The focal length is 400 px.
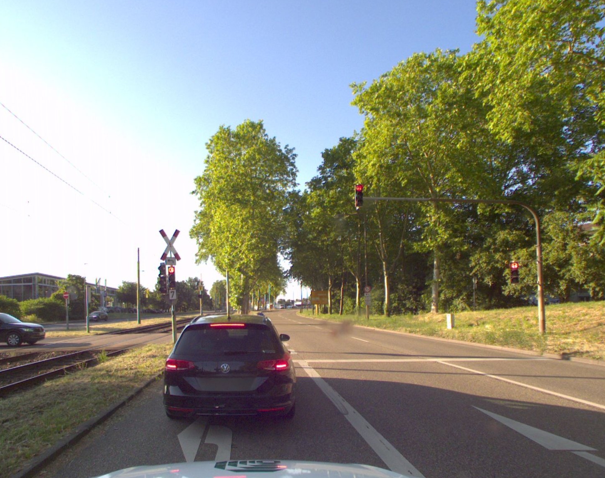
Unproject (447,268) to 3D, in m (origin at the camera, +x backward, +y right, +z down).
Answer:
(-38.86, 12.71, 2.92)

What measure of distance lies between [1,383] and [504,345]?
52.3ft

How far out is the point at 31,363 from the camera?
1154 centimetres

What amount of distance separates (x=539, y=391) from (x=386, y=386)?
258 centimetres

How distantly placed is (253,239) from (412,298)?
26.3 m

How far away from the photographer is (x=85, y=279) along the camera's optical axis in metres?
69.3

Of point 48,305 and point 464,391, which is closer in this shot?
point 464,391

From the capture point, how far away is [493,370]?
10007 mm

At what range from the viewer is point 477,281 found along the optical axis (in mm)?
36428

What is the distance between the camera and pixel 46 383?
7.94m

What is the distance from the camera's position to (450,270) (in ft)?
128

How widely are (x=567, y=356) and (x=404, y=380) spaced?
22.3ft

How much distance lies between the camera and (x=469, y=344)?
17316 mm

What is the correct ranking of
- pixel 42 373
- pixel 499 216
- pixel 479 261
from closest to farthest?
pixel 42 373
pixel 479 261
pixel 499 216

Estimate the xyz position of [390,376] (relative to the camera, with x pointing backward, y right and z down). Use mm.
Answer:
(-8993, 1904, 3024)

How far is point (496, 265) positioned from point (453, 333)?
11530 mm

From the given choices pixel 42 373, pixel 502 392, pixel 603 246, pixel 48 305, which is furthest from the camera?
pixel 48 305

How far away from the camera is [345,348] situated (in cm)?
1522

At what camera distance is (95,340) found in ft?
62.9

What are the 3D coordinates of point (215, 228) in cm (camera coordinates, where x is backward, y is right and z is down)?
(-4267, -939, -111)

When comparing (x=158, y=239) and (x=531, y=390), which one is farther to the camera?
(x=158, y=239)

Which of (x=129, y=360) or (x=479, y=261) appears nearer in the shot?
(x=129, y=360)

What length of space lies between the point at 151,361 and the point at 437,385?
696 centimetres
